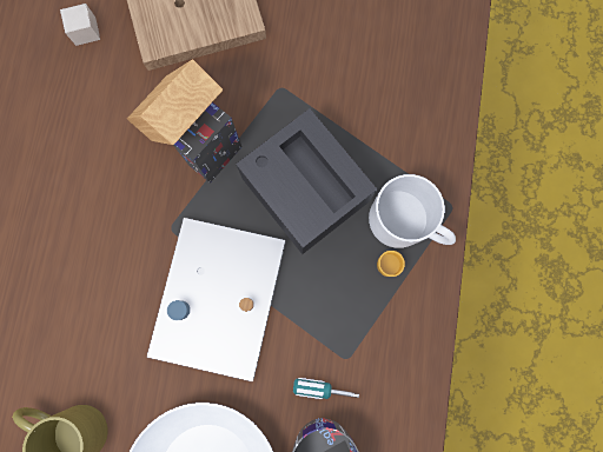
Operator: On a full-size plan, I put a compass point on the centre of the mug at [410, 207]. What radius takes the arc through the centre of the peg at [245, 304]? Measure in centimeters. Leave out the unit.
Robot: 23.2
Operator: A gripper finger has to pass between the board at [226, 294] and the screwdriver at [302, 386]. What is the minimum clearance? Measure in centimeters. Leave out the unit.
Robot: 5.1
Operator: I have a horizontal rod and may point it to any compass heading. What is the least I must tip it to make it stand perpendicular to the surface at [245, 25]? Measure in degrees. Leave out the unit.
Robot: 90
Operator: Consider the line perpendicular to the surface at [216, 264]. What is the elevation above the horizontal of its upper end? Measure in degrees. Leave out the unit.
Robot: 90
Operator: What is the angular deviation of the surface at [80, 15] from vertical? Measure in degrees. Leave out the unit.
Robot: 89
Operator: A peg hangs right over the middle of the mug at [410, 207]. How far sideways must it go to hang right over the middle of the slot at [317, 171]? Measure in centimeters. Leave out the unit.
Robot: 12.1
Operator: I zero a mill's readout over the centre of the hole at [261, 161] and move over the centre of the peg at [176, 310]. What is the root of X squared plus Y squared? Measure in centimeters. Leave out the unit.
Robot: 21.0
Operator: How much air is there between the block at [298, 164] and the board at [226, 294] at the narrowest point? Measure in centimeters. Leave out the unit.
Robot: 0.6
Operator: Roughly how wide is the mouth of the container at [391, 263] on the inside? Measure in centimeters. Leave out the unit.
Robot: 3.0
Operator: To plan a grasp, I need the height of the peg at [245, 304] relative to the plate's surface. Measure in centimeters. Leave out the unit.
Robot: 1.8
